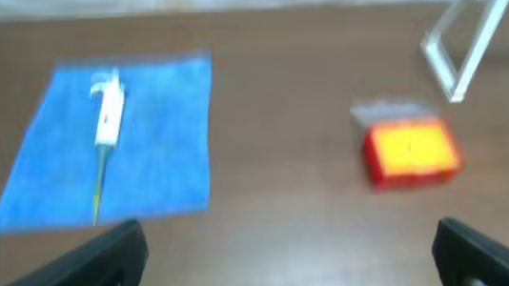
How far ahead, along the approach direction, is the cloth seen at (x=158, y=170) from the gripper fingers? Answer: 31.0cm from the fingertips.
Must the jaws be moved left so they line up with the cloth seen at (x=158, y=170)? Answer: Yes
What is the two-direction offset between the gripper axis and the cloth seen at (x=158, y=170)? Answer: You'd move 21.1cm to the left and 20.2cm down.
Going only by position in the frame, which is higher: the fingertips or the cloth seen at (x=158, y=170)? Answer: In the frame, the cloth seen at (x=158, y=170) appears higher than the fingertips.
